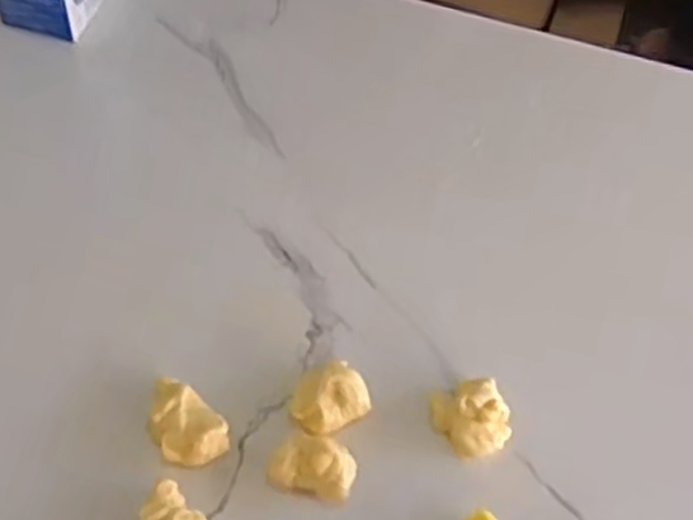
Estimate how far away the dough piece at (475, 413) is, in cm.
49.9
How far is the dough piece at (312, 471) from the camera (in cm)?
47.0
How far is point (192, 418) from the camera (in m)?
0.472
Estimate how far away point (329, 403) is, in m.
0.486
